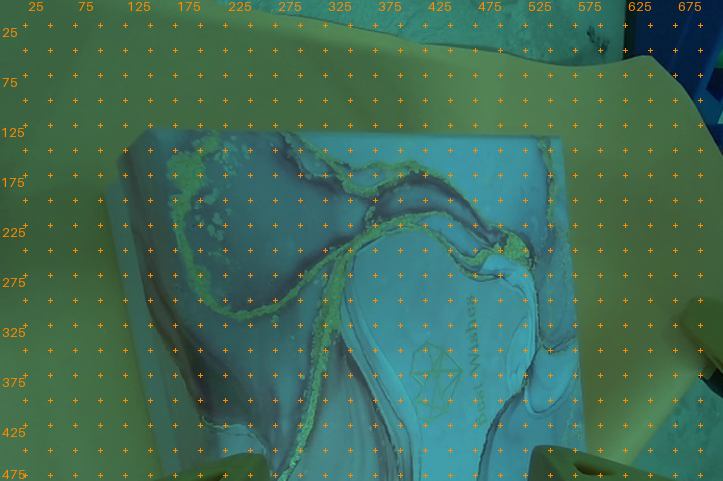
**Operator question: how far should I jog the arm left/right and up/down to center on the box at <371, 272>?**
left by 6 millimeters, up by 20 millimeters

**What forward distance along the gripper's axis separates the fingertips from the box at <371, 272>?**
50 millimeters

